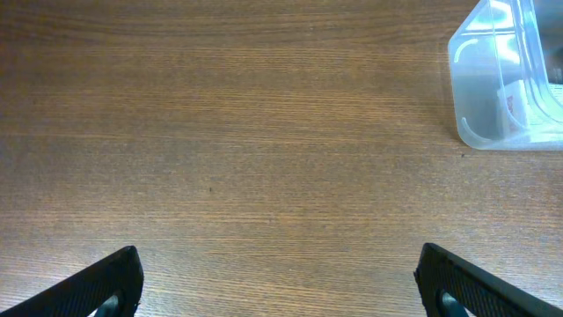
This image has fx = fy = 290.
What translation, sideways and vertical only, points the jaws at the container near (505, 47)? [meters] Reply in plain English. Go 0.141 metres right and 0.057 metres up.
0.05 metres forward along the gripper axis — would that still leave it short of the container near (505, 47)? (Y/N) Y.
